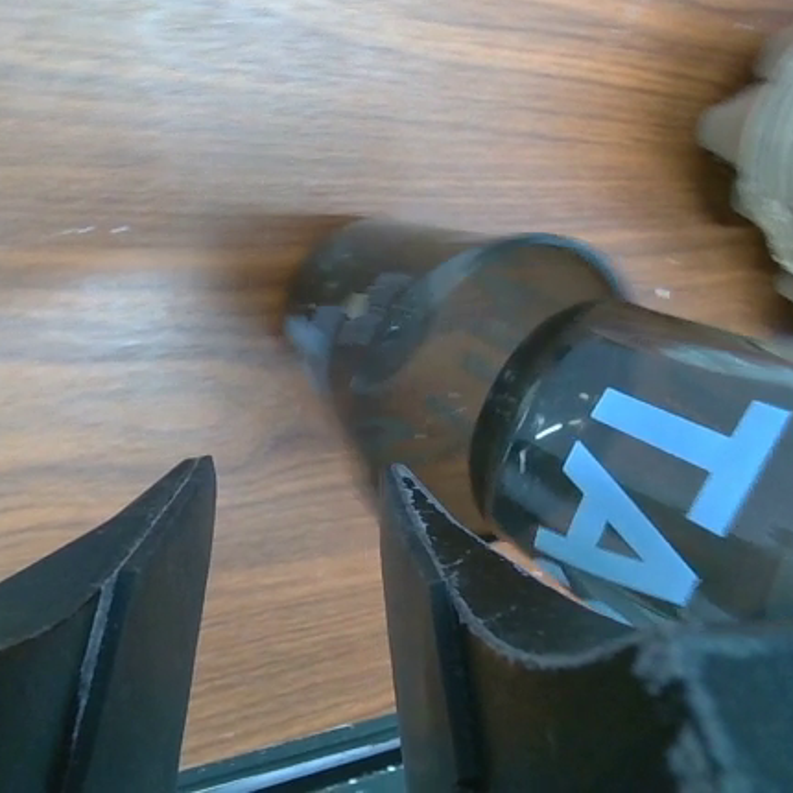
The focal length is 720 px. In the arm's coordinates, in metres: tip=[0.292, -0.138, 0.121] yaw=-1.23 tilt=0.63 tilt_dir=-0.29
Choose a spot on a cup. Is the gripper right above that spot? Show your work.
Cup: pixel (452, 351)
Where the gripper would land: (177, 326)
Gap right in the picture ≈ 0.045 m
Gap up in the picture ≈ 0.017 m (measured parallel to the ground, though from here the point appears below the landing spot)
Picture right, in the arm's axes = (cos(yaw), sin(yaw)) = (cos(-1.23), sin(-1.23)) = (0.334, -0.942)
Picture up, in the arm's axes = (-sin(yaw), cos(yaw)) = (0.942, 0.334)
Move = gap right × picture right + gap up × picture up = 0.045 × (0.334, -0.942) + 0.017 × (0.942, 0.334) = (0.031, -0.037) m
New position = tip + move = (0.292, -0.138) + (0.031, -0.037) = (0.323, -0.175) m
Distance to move = √(0.031² + (-0.037)²) = 0.048 m
Lined up (within 0.02 m)? 0.048 ≥ 0.02, so no
